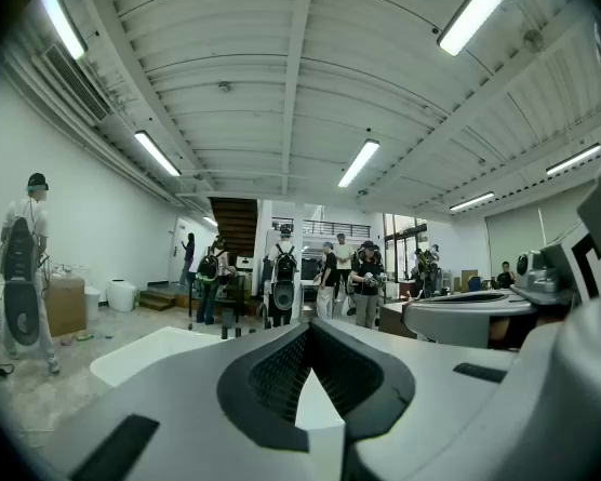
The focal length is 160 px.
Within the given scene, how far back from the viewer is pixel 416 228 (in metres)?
4.816

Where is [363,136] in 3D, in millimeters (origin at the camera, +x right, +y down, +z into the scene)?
(858, -1451, 1936)

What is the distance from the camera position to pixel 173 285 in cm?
385.9

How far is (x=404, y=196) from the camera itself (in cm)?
355.5

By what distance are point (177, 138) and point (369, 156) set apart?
2.741m

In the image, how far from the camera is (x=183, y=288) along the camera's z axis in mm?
3740

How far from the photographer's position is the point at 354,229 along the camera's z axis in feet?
18.250

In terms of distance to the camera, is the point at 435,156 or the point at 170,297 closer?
the point at 435,156

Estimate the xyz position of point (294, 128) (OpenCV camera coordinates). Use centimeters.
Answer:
(-10.0, -149.5, 192.0)

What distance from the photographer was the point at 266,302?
281.3 cm

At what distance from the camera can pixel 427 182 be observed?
2769 millimetres

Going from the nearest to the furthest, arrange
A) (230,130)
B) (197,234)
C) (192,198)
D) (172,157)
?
(230,130)
(172,157)
(192,198)
(197,234)

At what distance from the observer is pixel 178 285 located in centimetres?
391.1

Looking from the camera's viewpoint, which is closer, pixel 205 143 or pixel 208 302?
pixel 205 143

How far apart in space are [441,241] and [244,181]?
6438 mm

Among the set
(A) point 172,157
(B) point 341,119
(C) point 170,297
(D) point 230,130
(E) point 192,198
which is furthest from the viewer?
(E) point 192,198

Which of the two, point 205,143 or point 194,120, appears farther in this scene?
point 205,143

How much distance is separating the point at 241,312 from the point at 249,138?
3208mm

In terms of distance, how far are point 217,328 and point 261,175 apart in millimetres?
2933

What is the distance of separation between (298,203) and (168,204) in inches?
142.92

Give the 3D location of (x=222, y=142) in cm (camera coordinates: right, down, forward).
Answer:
(-123.4, -151.0, 219.5)

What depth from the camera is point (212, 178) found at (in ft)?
10.761

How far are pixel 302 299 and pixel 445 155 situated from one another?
383.7cm
